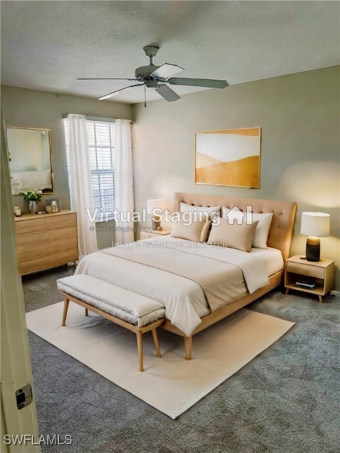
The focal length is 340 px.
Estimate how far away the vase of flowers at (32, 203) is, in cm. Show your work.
Endpoints: (32, 189), (32, 214)
Physical size ≈ 37.1 cm
Apparent size = 214 − 189 = 25 px
Depth = focal length × physical size ÷ apparent size = 340 × 37.1 ÷ 25 = 504.6 cm
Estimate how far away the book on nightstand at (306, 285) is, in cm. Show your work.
Endpoints: (295, 283), (315, 286)
Physical size ≈ 25.4 cm
Apparent size = √((315 − 295)² + (286 − 283)²) = 20 px
Depth = focal length × physical size ÷ apparent size = 340 × 25.4 ÷ 20 = 431.8 cm
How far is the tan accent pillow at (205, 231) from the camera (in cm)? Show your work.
Endpoints: (208, 221), (202, 242)
Physical size ≈ 32.3 cm
Apparent size = √((208 − 202)² + (242 − 221)²) = 22 px
Depth = focal length × physical size ÷ apparent size = 340 × 32.3 ÷ 22 = 499.2 cm
